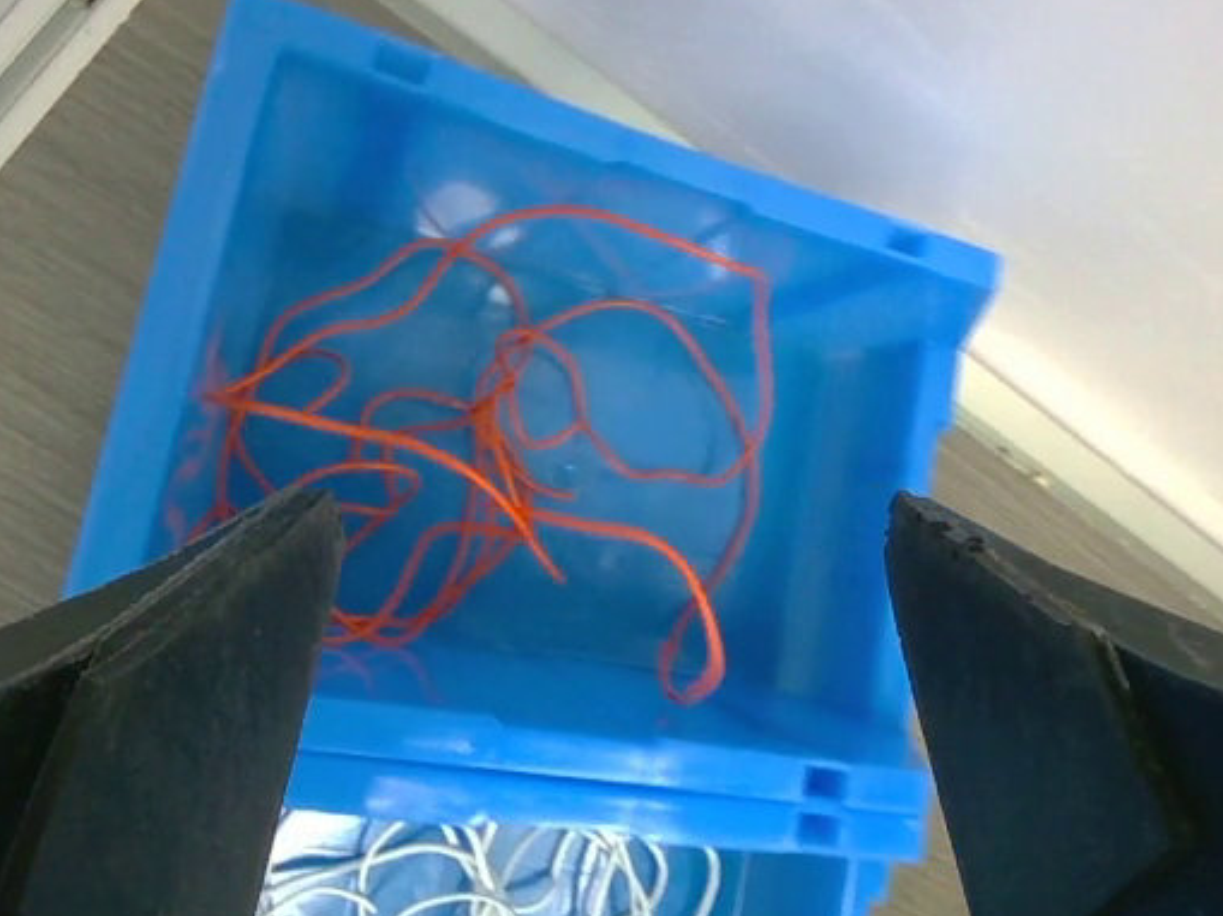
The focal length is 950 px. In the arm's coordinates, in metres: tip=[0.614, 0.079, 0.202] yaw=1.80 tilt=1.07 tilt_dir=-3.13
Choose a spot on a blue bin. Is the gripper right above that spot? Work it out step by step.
Blue bin: at (349, 145)
Going straight down, the gripper lands at: (425, 528)
Offset right in the image ≈ -0.035 m
Offset up in the image ≈ 0.096 m
Image right, in the arm's axes = (cos(yaw), sin(yaw)) = (cos(1.80), sin(1.80)) = (-0.227, 0.974)
Image up, in the arm's axes = (-sin(yaw), cos(yaw)) = (-0.974, -0.227)
Move = offset right · image right + offset up · image up = -0.035 · (-0.227, 0.974) + 0.096 · (-0.974, -0.227) = (-0.086, -0.056) m
Goal = tip + move = (0.614, 0.079) + (-0.086, -0.056) = (0.528, 0.023) m
Length of the move = √((-0.086)² + (-0.056)²) = 0.103 m
Lined up (within 0.02 m)? 0.103 ≥ 0.02, so no
